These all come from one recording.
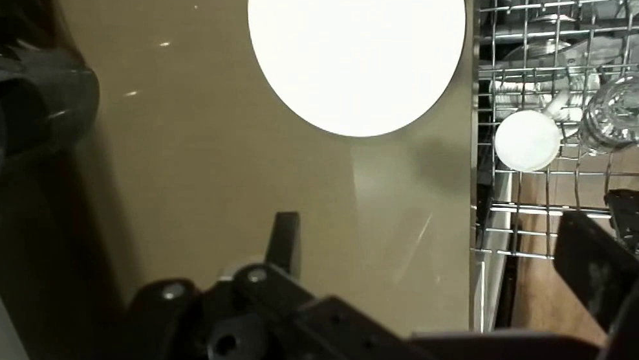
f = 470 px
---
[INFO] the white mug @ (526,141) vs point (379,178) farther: The white mug @ (526,141)
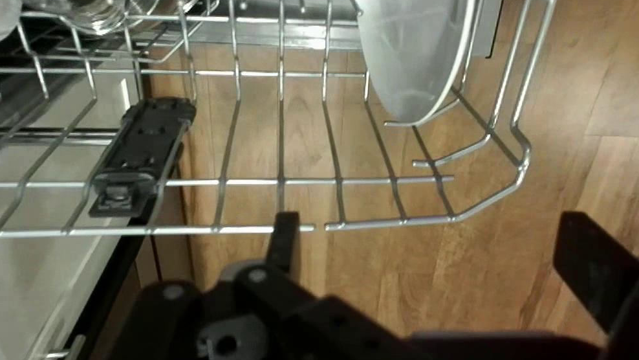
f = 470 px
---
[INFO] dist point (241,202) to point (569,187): 86.9 centimetres
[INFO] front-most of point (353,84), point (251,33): Point (251,33)
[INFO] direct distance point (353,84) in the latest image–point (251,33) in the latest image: 33.2 centimetres
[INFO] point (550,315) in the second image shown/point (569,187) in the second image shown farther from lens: Point (550,315) in the second image shown
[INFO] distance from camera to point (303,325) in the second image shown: 9.0 centimetres
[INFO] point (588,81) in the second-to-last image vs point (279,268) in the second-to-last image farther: Point (588,81) in the second-to-last image
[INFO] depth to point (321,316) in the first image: 9.2 centimetres
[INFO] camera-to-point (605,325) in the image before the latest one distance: 12.8 centimetres
